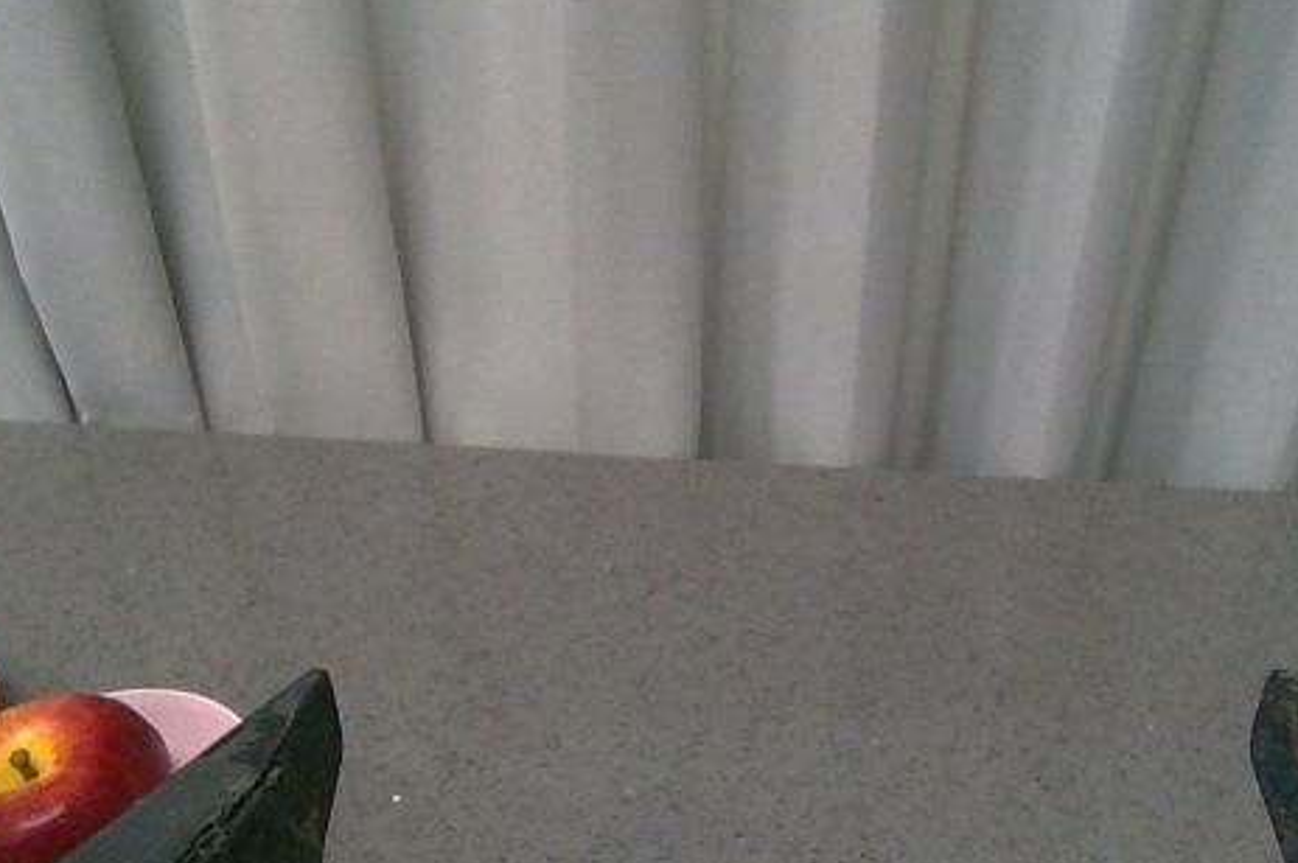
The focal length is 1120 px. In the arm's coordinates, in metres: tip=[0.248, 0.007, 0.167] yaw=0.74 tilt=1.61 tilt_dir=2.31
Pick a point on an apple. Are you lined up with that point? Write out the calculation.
Apple: pixel (54, 769)
Spot straight below the gripper: below the image
Offset right in the image ~ -0.216 m
Offset up in the image ~ 0.192 m
Image right, in the arm's axes = (cos(yaw), sin(yaw)) = (cos(0.74), sin(0.74)) = (0.738, 0.674)
Image up, in the arm's axes = (-sin(yaw), cos(yaw)) = (-0.674, 0.738)
Move = offset right * image right + offset up * image up = -0.216 * (0.738, 0.674) + 0.192 * (-0.674, 0.738) = (-0.289, -0.004) m
Target = tip + move = (0.248, 0.007) + (-0.289, -0.004) = (-0.041, 0.003) m
Length of the move = sqrt((-0.289)**2 + (-0.004)**2) = 0.289 m
Lined up (within 0.02 m)? 0.289 >= 0.02, so no
